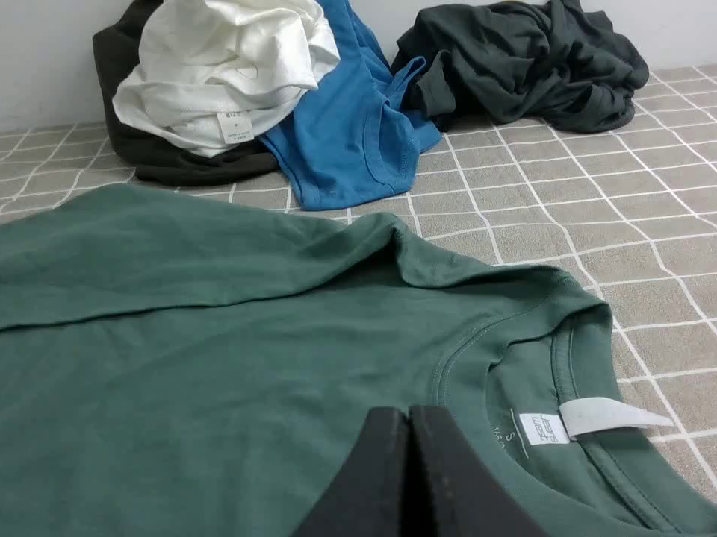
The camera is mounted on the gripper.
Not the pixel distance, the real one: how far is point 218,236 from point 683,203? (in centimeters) Straight line: 32.8 cm.
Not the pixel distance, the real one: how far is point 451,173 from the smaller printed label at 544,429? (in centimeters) Straight line: 29.0 cm.
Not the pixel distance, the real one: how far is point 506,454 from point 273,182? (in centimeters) Straight line: 34.8 cm.
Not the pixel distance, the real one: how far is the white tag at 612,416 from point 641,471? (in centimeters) Straight line: 2.9 cm.
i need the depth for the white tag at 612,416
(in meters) Around 0.304 m.
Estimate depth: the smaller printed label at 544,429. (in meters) Roughly 0.309 m.
